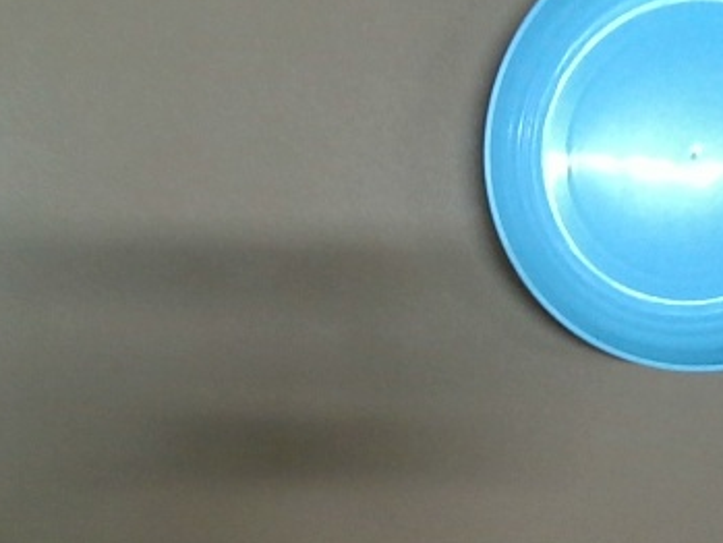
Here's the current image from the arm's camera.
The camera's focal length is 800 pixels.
What's the distance from my viewpoint to the point at [684, 434]?
A: 252 mm
B: 380 mm
C: 167 mm
D: 574 mm
=> B
camera to the point at [307, 162] distance pls
A: 145 mm
B: 89 mm
C: 239 mm
D: 393 mm
=> D
For this image, is the point at [583, 268] less than 200 mm away from the camera?
A: No
B: Yes
=> A
distance from camera to the point at [444, 158]?
A: 385 mm
B: 1827 mm
C: 839 mm
D: 177 mm
=> A
What distance is the point at [154, 48] from the camera at?
A: 727 mm
B: 2441 mm
C: 1332 mm
D: 397 mm
=> D
